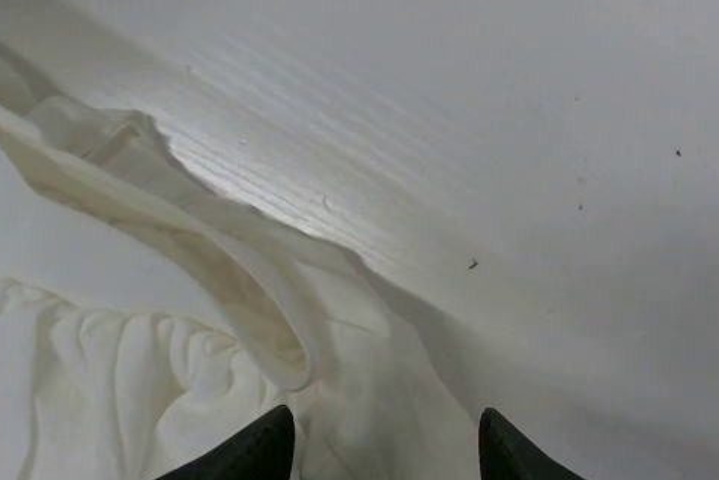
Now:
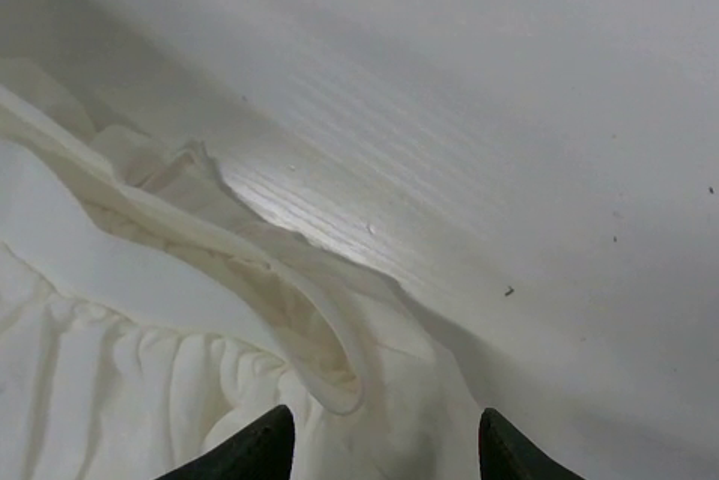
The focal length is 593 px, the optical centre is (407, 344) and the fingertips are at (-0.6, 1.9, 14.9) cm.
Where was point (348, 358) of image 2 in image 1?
[296, 333]
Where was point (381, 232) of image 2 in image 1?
[337, 206]
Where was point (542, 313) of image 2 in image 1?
[508, 286]
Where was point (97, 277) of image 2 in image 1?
[34, 257]
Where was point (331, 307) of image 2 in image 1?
[283, 282]
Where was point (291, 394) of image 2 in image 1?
[244, 375]
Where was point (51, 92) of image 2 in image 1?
out of view
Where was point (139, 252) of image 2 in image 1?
[85, 229]
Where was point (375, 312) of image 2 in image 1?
[327, 285]
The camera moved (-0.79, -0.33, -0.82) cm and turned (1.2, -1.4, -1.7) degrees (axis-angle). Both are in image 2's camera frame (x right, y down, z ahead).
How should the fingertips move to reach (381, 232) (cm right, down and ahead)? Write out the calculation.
In image 1: (337, 206)
Lens distortion: small
Corrected for the turn = (337, 206) rotated by (-1.2, 1.4, 1.7) degrees = (356, 218)
Disparity in x = 356 - 381 = -25 px
Pixels from centre = 356 - 407 = -51 px
Depth = (focal length × move right - pixels from centre × move ahead) / disparity = (593 × (-0.79) - (-51) × (-0.82)) / (-25) = (-468.47 - 41.82) / (-25) = -510.29 / (-25) = 20.4 cm
Right of the camera = (x - centre x) × depth / focal length = (381 - 407) × 20.4 / 593 = -0.9 cm
Down from the camera = (y - centre y) × depth / focal length = (232 - 344) × 20.4 / 593 = -3.9 cm
From the fingertips = (right, down, depth) - fingertips = (-0.9, -3.9, 20.4) - (-0.6, 1.9, 14.9) = (-0.3, -5.8, 5.5) cm
Between the fingers? no
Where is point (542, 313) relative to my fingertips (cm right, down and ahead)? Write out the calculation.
In image 1: (508, 286)
Lens distortion: small
Corrected for the turn = (508, 286) rotated by (-1.2, 1.4, 1.7) degrees = (524, 302)
Disparity in x = 524 - 542 = -18 px
Pixels from centre = 524 - 407 = 117 px
Depth = (focal length × move right - pixels from centre × move ahead) / disparity = (593 × (-0.79) - 117 × (-0.82)) / (-18) = (-468.47 - (-95.94)) / (-18) = -372.53 / (-18) = 20.7 cm
Right of the camera = (x - centre x) × depth / focal length = (542 - 407) × 20.7 / 593 = 4.7 cm
Down from the camera = (y - centre y) × depth / focal length = (313 - 344) × 20.7 / 593 = -1.1 cm
From the fingertips = (right, down, depth) - fingertips = (4.7, -1.1, 20.7) - (-0.6, 1.9, 14.9) = (5.3, -3.0, 5.8) cm
Between the fingers? no
